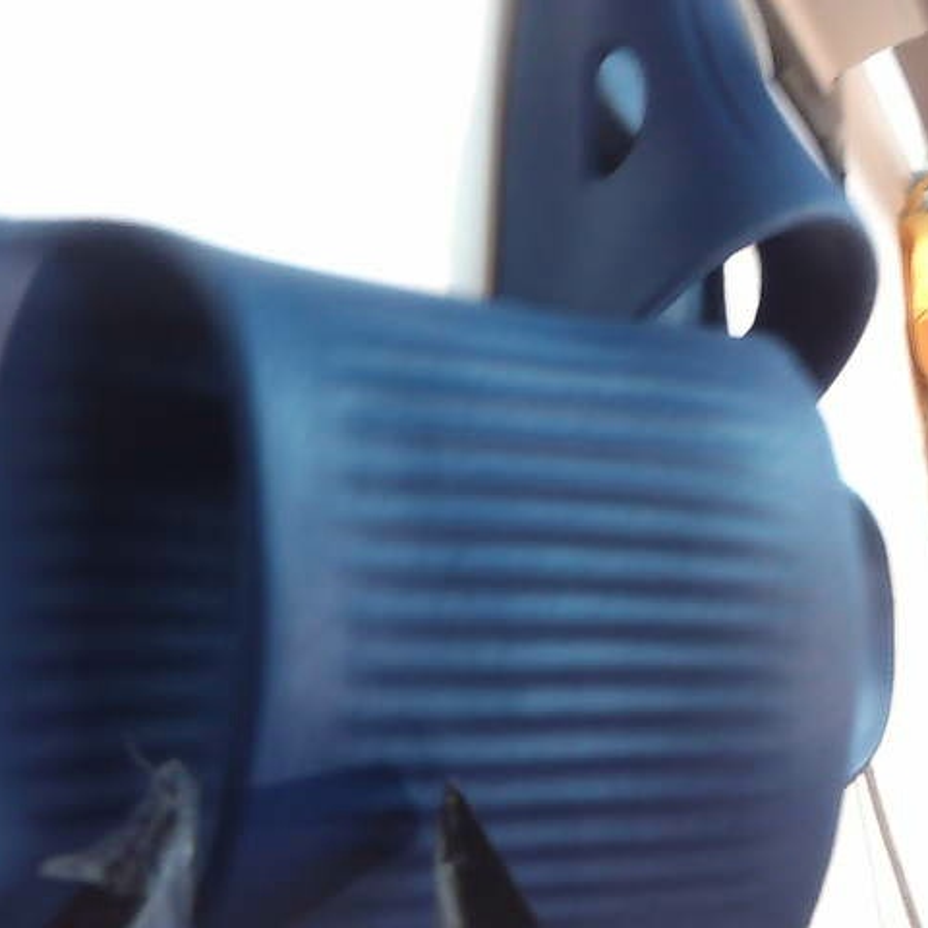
From the end effector's own viewpoint, up or down to point at the ridged strap at [538, 544]? Reply in plain English.

It has to go up to point at the ridged strap at [538, 544].

how much further does the gripper need to advance to be level with the ridged strap at [538, 544]
I need it in metres. Roughly is fine. Reply in plain English.

Estimated 0.03 m.

Side of the ridged strap at [538, 544] with respect to the end effector: left or right? Reply in plain English.

Right, no doubt.

